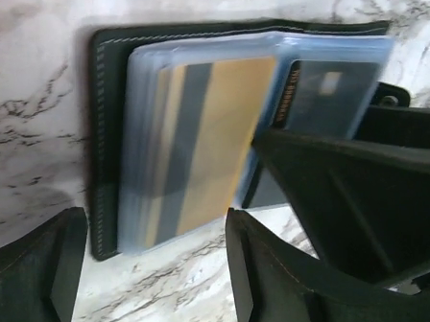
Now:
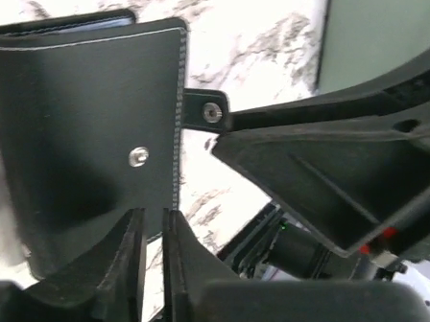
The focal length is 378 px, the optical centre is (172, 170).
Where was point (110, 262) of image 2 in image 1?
on the gripper
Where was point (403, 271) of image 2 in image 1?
out of view
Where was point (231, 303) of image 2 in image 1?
on the gripper
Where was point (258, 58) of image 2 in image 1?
hidden
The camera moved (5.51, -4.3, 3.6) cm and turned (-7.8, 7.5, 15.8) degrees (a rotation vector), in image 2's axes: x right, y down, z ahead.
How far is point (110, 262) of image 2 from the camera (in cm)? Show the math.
In image 1: it moves with the camera, so can't triangulate
Depth ≈ 9.1 cm
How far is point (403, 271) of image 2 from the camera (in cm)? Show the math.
In image 1: out of view, so can't triangulate
Depth ≈ 39.7 cm
